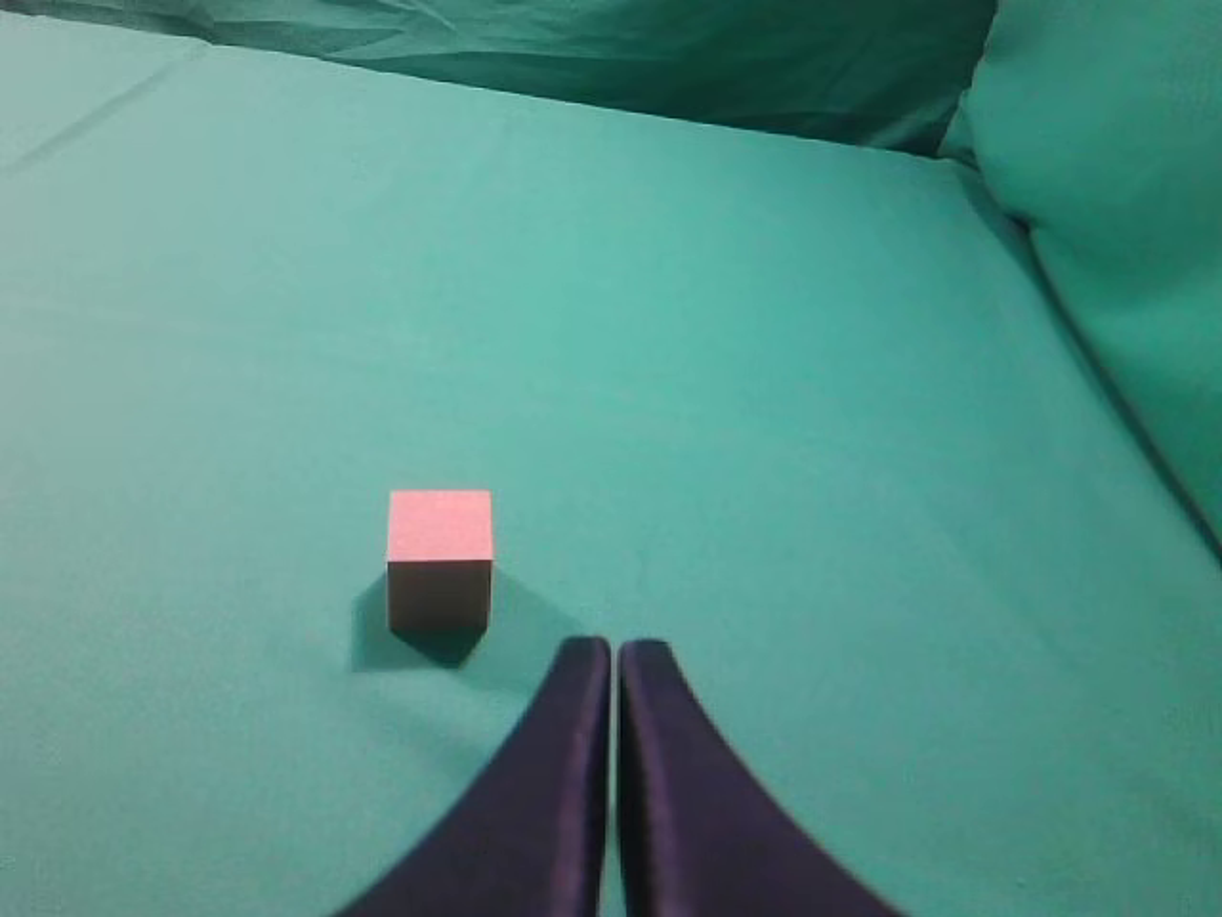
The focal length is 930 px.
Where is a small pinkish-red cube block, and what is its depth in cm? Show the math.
Pixel: (440, 543)
Edges: (441, 491), (441, 629)
Size in pixels = 629 - 491 = 138 px
True size ≈ 4.1 cm
Distance from the camera = focal length * true size / size in pixels = 930 * 4.1 / 138 = 27.6 cm
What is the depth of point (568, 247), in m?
0.455
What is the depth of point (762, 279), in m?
0.446
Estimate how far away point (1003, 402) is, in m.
0.385
